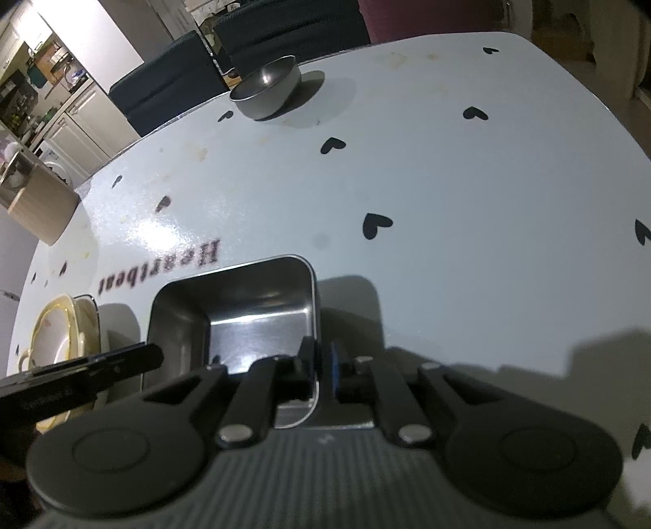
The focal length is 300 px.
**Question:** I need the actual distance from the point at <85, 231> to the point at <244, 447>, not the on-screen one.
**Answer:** 0.50 metres

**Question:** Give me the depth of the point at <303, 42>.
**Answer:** 0.61 metres

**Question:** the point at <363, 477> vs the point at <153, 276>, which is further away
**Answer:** the point at <153, 276>

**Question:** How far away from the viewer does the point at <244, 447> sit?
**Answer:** 0.05 metres

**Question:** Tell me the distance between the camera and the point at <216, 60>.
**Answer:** 0.63 metres

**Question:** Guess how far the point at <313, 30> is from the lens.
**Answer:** 0.58 metres

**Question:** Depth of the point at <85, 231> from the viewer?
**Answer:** 0.36 metres

